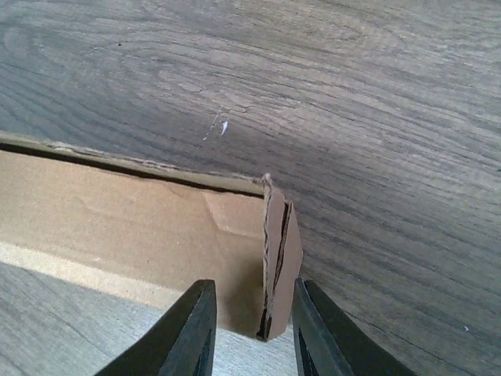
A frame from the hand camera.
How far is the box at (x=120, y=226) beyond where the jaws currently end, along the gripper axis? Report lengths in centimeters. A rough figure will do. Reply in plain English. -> Depth-wise, along the approach, the box at (x=120, y=226) lies in front of the fingers by 3 cm.
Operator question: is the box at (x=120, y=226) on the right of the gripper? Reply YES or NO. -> NO
